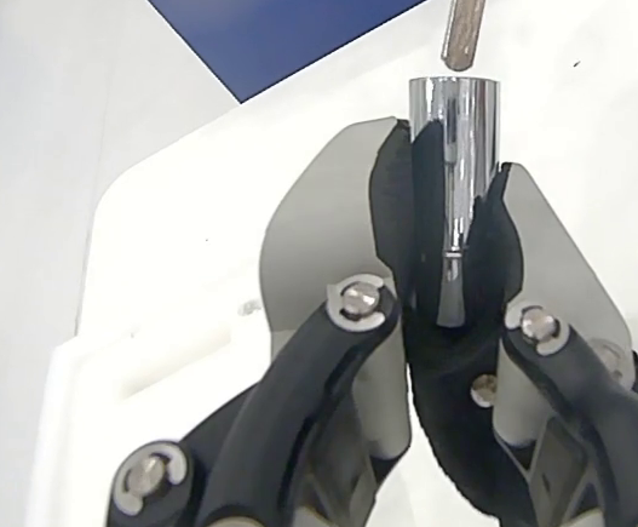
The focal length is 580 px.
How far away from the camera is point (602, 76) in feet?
1.35

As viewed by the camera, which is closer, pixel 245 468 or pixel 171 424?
pixel 245 468

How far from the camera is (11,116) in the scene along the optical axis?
2678 mm

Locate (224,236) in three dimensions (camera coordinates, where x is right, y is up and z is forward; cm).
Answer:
(-8.2, 2.5, 55.1)

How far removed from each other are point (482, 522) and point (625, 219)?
200 mm

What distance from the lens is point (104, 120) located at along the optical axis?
2.23 m

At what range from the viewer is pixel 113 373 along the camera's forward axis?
1.567 ft

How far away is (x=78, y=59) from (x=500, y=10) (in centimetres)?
255.3

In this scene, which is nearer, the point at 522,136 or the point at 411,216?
the point at 411,216

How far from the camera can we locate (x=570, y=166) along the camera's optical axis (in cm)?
39.0

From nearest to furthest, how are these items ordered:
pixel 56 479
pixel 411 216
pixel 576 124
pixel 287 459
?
pixel 287 459
pixel 411 216
pixel 576 124
pixel 56 479

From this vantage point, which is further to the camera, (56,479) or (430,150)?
(56,479)

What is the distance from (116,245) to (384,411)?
579 mm

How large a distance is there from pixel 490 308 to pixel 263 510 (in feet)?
0.18

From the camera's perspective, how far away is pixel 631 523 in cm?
6.2

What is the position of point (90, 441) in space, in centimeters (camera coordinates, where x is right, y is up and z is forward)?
(-15.3, -12.0, 45.4)

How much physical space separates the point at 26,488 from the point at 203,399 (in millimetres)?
1231

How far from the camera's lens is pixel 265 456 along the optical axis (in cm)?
7.4

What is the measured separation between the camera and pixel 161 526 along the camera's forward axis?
0.08 m

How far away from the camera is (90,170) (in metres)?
2.08

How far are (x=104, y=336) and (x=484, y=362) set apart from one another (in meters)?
0.44

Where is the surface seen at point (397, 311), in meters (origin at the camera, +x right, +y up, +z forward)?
(0.011, -0.007, 0.084)

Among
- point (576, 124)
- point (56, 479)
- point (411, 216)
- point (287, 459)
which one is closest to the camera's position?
point (287, 459)
